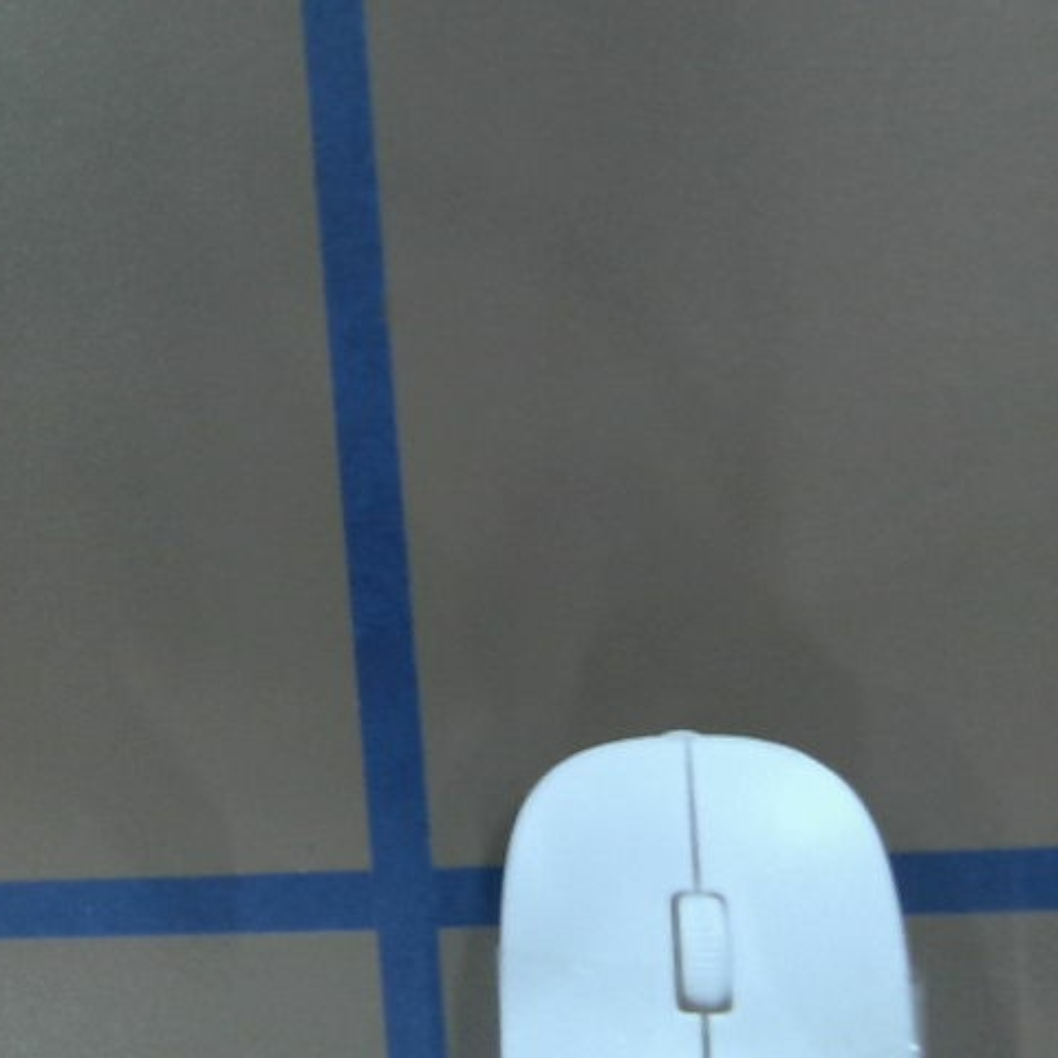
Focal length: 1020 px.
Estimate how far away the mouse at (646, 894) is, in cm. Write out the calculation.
True size ≈ 5.3 cm
Edge pixels: (501, 894), (895, 894)
Apparent size = 895 - 501 = 394 px
Distance = focal length · true size / apparent size = 1020 · 5.3 / 394 = 13.7 cm
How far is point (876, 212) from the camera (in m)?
0.15
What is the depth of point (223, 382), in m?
0.16
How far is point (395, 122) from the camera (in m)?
0.16
